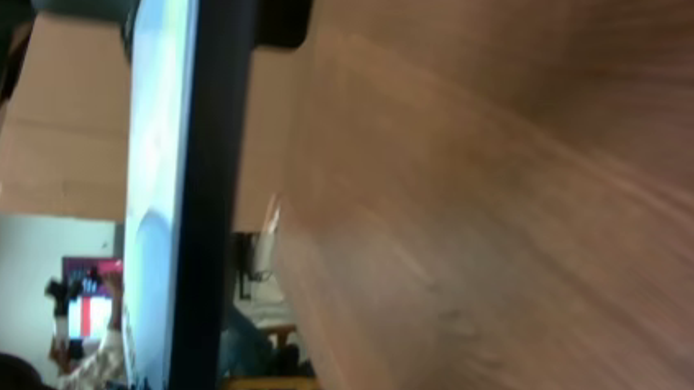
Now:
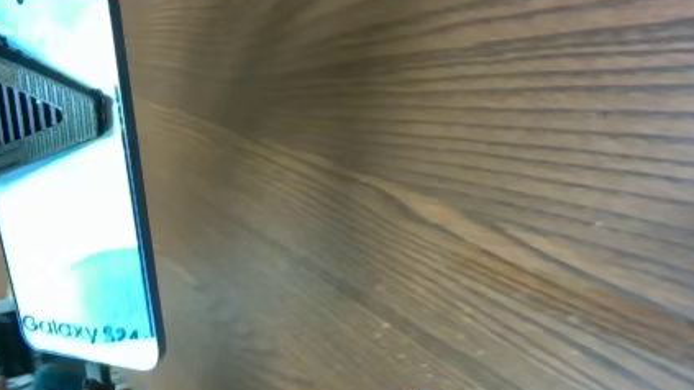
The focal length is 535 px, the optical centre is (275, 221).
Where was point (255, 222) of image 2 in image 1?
[547, 243]
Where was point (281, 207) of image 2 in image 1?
[599, 239]
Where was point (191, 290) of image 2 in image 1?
[419, 286]
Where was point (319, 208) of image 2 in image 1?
[672, 261]
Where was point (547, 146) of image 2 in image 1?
out of view
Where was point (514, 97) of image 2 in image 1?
out of view
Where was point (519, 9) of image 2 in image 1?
out of view
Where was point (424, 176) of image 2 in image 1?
out of view
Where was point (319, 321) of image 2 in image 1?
out of view
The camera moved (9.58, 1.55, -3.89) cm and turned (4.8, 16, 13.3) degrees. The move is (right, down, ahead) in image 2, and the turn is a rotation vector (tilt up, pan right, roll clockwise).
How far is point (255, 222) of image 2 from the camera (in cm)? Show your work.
Match in image 1: (547, 243)
Lens distortion: small
Corrected for the turn = (547, 243) rotated by (-4.8, -16, -13.3) degrees = (383, 243)
Parallax in x = 383 - 255 = 128 px
Pixels from centre = 383 - 275 = 108 px
Depth = (focal length · move right - pixels from centre · move ahead) / parallax = (535 · 9.58 - 108 · (-3.89)) / 128 = (5125.3 - (-420.12)) / 128 = 5545.42 / 128 = 43.3 cm
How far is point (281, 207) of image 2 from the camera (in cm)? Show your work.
Match in image 1: (599, 239)
Lens distortion: small
Corrected for the turn = (599, 239) rotated by (-4.8, -16, -13.3) degrees = (423, 229)
Parallax in x = 423 - 281 = 142 px
Pixels from centre = 423 - 275 = 148 px
Depth = (focal length · move right - pixels from centre · move ahead) / parallax = (535 · 9.58 - 148 · (-3.89)) / 142 = (5125.3 - (-575.72)) / 142 = 5701.02 / 142 = 40.1 cm
